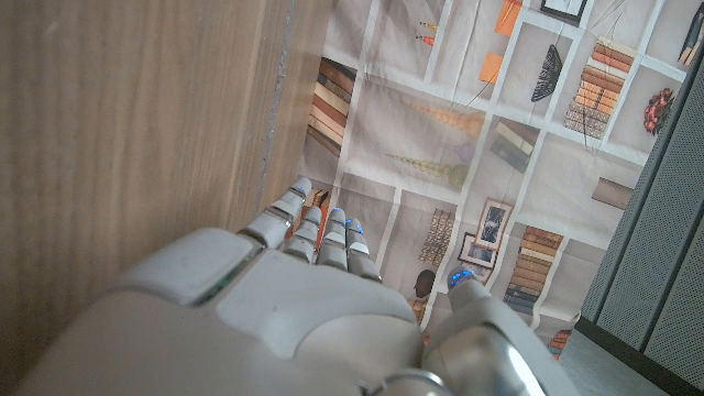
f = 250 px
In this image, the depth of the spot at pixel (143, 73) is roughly 0.113 m.
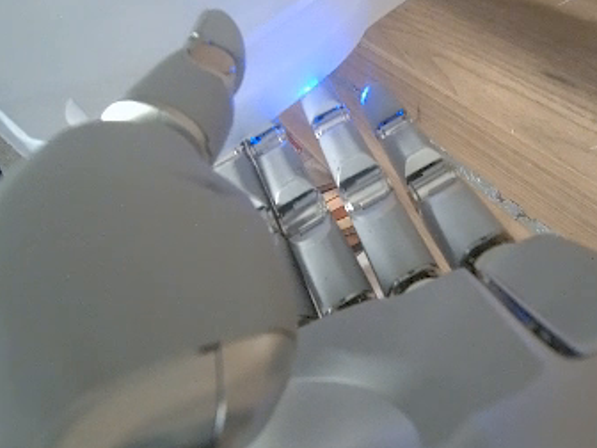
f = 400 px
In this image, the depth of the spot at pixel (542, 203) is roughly 0.310 m.
